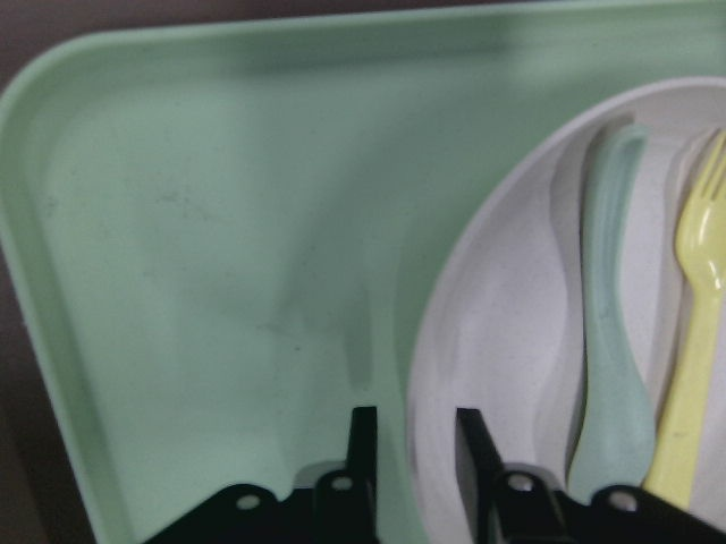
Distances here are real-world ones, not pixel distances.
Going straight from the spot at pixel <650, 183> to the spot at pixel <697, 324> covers 2.4 in.
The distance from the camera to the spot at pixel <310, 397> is 7.3 in.
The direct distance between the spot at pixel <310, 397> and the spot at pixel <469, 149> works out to 4.2 in.
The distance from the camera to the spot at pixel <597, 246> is 7.9 in.
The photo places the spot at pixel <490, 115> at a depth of 7.6 in.
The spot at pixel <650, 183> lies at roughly 8.0 in from the camera.
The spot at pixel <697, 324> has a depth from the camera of 8.4 in.
